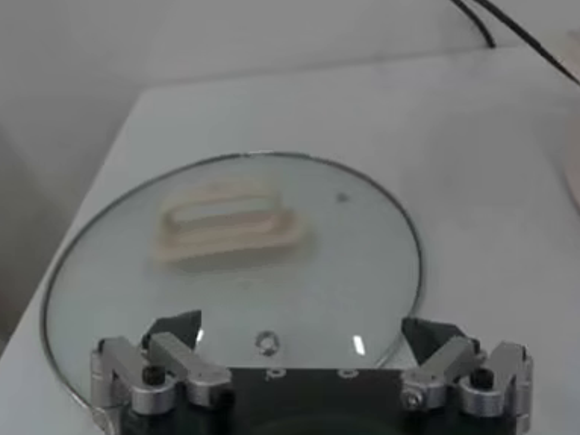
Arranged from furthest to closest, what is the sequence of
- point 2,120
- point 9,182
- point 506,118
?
point 9,182
point 2,120
point 506,118

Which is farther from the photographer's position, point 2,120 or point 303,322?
point 2,120

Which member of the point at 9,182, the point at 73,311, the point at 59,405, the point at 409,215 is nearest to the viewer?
the point at 59,405

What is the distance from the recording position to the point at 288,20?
0.60m

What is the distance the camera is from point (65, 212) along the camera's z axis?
0.79 m

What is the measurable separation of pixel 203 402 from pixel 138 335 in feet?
0.64

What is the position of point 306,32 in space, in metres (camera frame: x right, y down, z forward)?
(0.020, -0.229, 0.612)

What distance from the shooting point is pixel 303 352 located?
0.31 meters

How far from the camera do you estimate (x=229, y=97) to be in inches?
23.66

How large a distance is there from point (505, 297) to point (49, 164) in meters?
0.64

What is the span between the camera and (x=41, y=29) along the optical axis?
0.60 meters

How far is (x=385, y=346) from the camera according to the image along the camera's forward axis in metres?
0.31

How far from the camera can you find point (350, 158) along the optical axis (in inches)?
18.71

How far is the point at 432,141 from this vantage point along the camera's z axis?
48.5cm

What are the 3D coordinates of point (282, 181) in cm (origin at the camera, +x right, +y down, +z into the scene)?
(-0.7, -3.3, 44.8)

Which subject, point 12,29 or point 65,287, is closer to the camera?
point 65,287

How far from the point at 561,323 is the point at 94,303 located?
0.31 metres

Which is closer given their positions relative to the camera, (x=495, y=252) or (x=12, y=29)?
(x=495, y=252)

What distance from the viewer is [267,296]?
0.35m

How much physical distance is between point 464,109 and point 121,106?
0.44 m

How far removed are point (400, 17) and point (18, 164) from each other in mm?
572

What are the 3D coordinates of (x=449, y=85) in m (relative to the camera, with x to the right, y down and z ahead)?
(0.182, -0.151, 0.570)

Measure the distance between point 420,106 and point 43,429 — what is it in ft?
1.48
